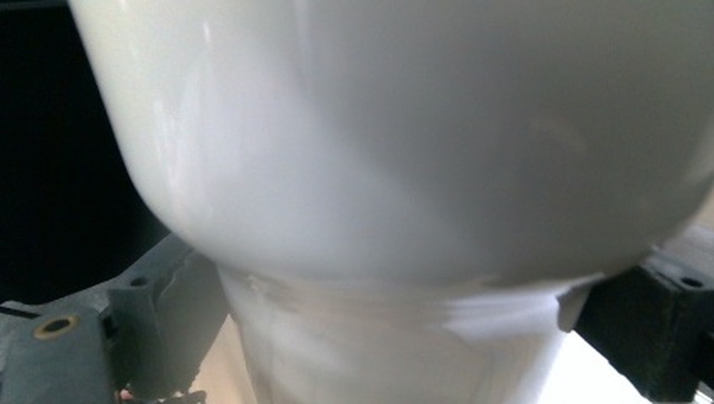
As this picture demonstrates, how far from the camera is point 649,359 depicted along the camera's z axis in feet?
0.221

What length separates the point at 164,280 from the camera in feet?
0.220

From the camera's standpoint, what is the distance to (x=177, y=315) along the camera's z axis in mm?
70

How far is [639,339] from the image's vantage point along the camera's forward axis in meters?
0.069

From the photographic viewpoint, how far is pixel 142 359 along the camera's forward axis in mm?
68

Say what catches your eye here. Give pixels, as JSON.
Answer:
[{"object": "cup", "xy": [404, 169]}]

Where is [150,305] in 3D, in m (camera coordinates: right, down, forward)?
(-0.036, 0.018, 0.064)

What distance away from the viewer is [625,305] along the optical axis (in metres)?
0.071

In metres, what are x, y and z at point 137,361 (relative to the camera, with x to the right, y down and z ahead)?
(-0.041, 0.030, 0.068)

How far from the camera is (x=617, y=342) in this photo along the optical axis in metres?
0.073

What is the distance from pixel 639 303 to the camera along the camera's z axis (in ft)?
0.225
